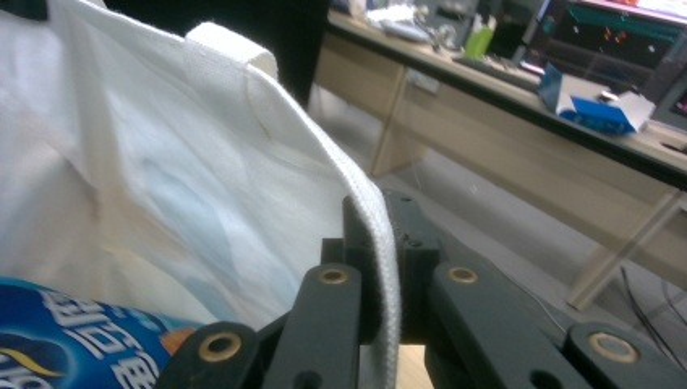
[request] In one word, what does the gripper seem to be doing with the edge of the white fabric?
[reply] Gripping
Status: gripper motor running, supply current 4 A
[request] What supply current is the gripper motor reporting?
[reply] The gripper motor is reporting 4 A.
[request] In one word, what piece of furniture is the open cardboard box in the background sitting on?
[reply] Desk
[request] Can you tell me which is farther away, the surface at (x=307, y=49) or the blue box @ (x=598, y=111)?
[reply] The surface at (x=307, y=49) is more distant.
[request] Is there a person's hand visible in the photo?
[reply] No, there is no hand in view.
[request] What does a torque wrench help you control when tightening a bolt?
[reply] How tight it gets
